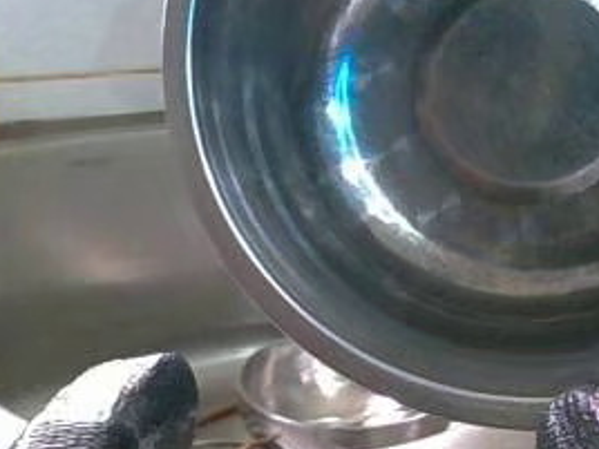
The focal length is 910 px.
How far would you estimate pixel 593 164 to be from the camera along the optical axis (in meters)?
0.201

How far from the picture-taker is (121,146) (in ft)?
2.123

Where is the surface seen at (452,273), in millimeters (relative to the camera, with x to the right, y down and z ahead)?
(35, 11, 205)

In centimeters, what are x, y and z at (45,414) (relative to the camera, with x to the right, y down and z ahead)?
(-2.3, 1.7, 8.1)

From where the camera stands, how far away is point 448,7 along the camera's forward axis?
20.7cm

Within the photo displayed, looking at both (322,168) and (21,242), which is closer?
(322,168)

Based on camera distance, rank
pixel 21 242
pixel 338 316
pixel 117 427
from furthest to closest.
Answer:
1. pixel 21 242
2. pixel 338 316
3. pixel 117 427

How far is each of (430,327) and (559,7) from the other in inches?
2.96

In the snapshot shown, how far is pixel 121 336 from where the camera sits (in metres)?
0.664

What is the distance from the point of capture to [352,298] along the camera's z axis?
19.7 cm

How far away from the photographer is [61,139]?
2.064ft

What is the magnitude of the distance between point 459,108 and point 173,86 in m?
0.066

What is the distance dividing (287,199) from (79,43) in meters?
0.518

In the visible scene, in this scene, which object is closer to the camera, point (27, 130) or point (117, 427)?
point (117, 427)

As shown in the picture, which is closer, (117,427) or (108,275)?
(117,427)

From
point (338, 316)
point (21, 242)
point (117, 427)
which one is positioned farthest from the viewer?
point (21, 242)

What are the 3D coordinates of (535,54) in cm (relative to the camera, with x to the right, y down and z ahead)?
(5.2, -3.7, 20.4)

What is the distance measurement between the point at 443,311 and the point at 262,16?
0.075 meters

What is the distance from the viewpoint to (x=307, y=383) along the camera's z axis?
0.615 metres

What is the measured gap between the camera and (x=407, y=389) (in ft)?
0.625

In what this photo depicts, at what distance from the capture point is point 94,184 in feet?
2.085

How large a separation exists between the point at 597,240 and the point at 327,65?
0.071 metres

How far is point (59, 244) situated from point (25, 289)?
0.128ft
